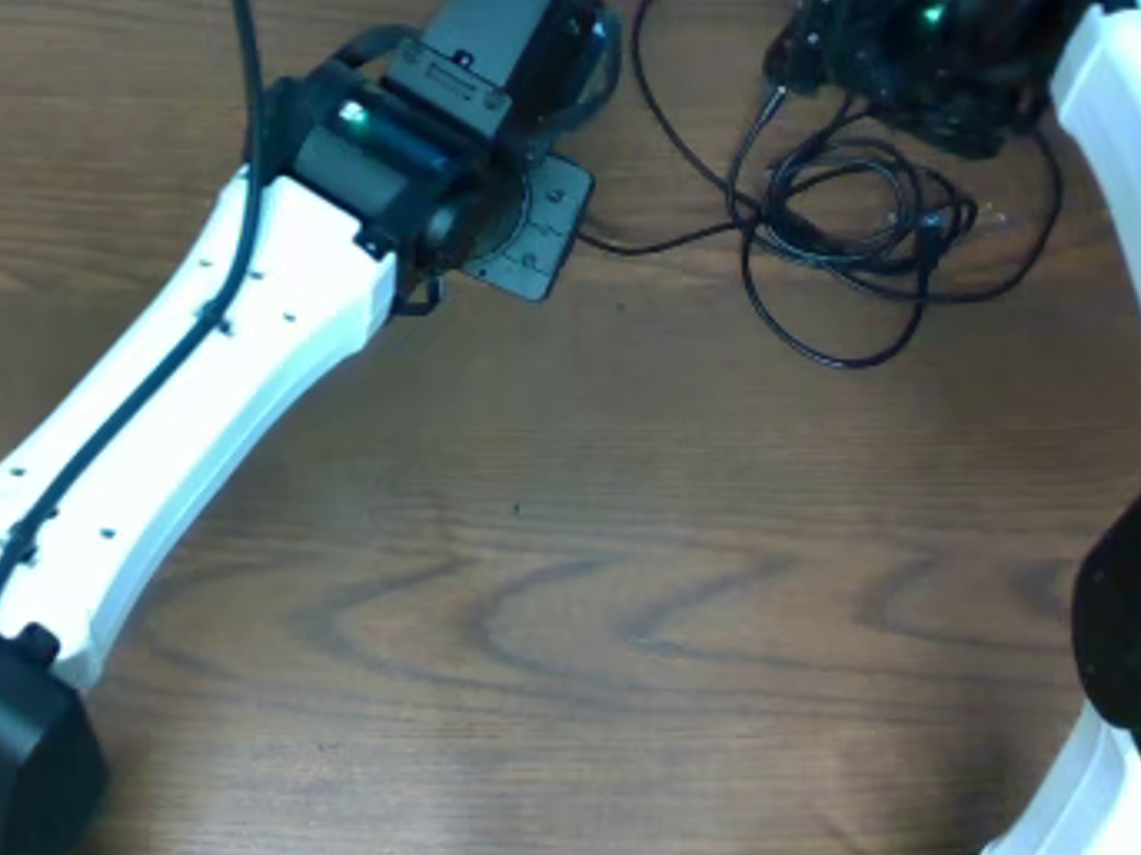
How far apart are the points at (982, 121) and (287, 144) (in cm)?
40.3
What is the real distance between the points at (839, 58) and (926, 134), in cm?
6.7
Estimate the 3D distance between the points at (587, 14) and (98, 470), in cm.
26.8
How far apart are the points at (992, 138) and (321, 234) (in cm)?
41.2
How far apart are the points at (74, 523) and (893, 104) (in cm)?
47.9
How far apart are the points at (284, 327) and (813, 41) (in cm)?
38.9
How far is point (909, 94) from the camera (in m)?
0.729
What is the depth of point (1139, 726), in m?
0.497
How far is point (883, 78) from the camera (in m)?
0.733
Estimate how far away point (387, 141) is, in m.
0.519
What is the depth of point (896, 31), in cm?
72.2
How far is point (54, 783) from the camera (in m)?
0.450
